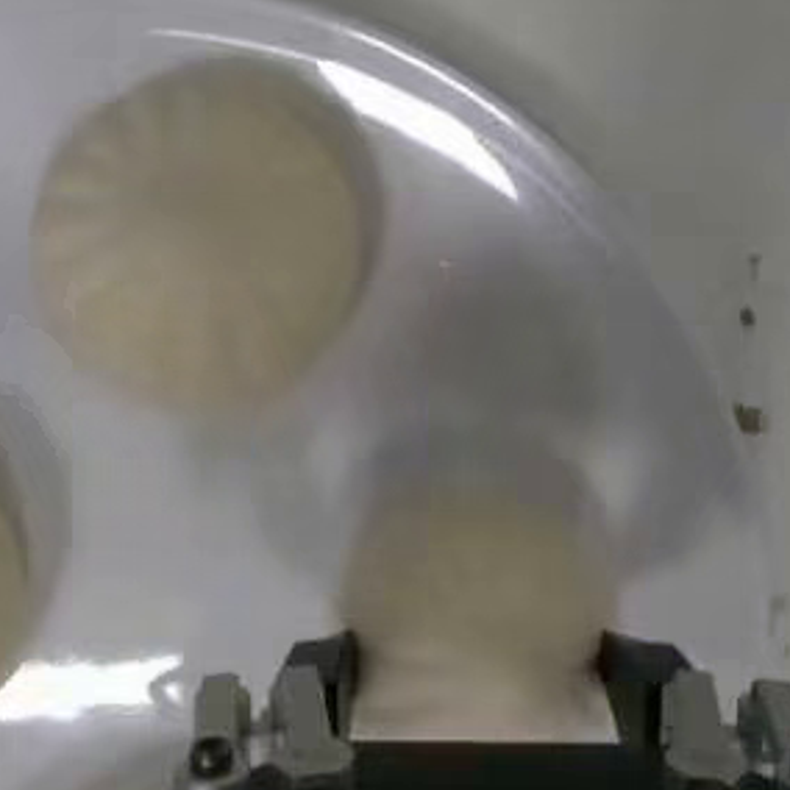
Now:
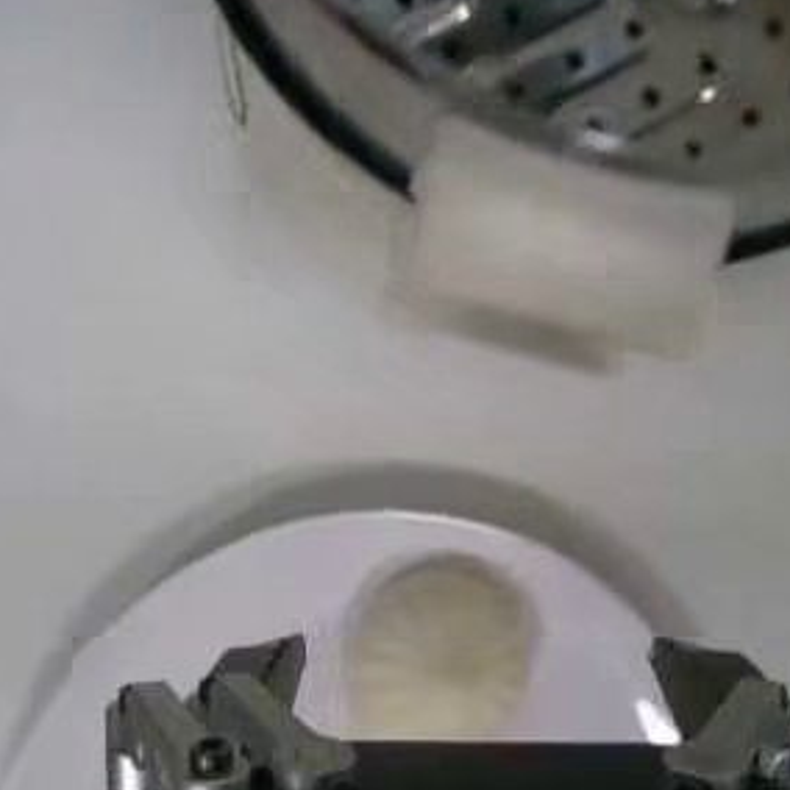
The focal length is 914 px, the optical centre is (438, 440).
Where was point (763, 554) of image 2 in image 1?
[675, 106]
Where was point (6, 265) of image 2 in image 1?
out of view
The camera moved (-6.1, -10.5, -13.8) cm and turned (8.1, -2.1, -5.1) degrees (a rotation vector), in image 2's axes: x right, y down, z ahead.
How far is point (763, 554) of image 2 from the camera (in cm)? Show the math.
Same point in image 1: (675, 106)
Lens distortion: small
Without the rotation = (675, 106) rotated by (-8.1, 2.1, 5.1) degrees = (724, 266)
Parallax in y = 266 - 554 = -288 px
Pixels from centre = 266 - 440 = -174 px
Depth = (focal length * move down - pixels from centre * move ahead) / parallax = (914 * (-10.5) - (-174) * (-13.8)) / (-288) = (-9597 - 2401.2) / (-288) = -11998.2 / (-288) = 41.7 cm
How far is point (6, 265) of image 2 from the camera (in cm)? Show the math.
Same point in image 1: out of view, so can't triangulate
Estimated depth ~ 39.4 cm
